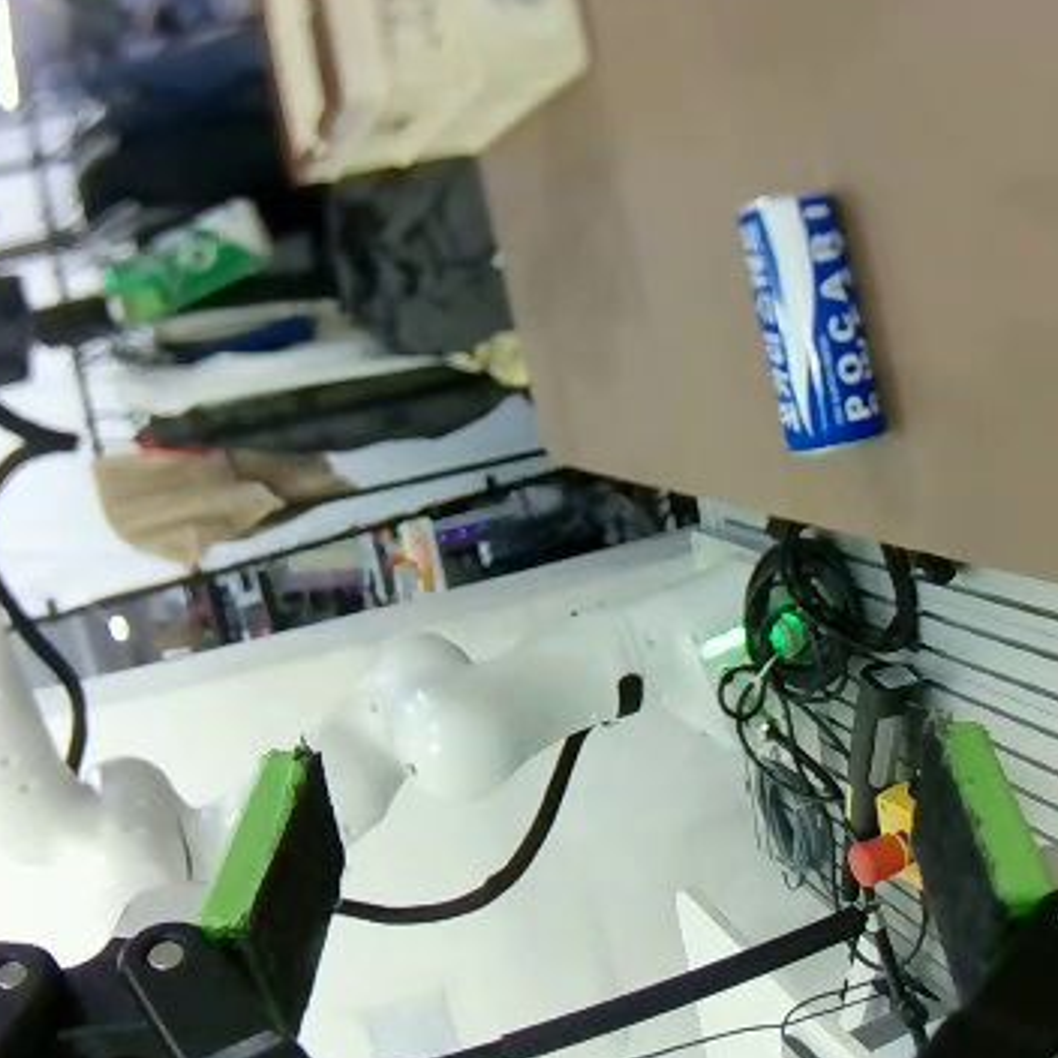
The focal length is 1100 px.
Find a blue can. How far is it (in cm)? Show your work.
Position in the image: (828, 317)
Edges: (786, 196), (836, 447)
Apparent size = √((836 − 786)² + (447 − 196)²) = 256 px
Physical size ≈ 13.0 cm
Distance = focal length × physical size / apparent size = 1100 × 13.0 / 256 = 55.9 cm
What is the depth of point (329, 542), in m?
2.486
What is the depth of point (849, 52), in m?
0.515
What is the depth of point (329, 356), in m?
1.878
